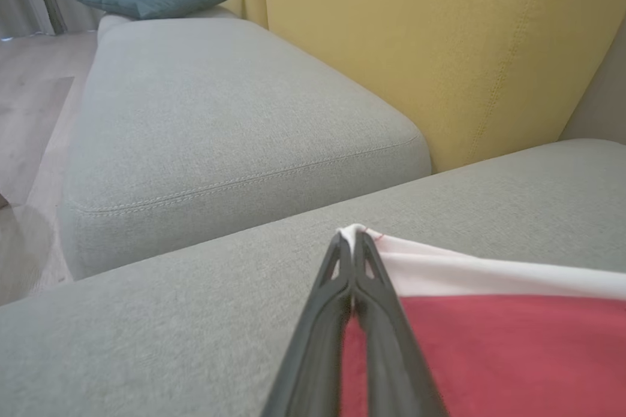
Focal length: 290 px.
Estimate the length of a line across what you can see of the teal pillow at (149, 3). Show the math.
Physical span: about 52.9 cm
Edge pixels: (82, 3), (219, 3)
Span in the image = 219 - 82 = 137 px
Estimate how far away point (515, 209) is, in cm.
29.1
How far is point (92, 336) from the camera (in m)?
0.173
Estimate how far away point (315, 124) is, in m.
0.454
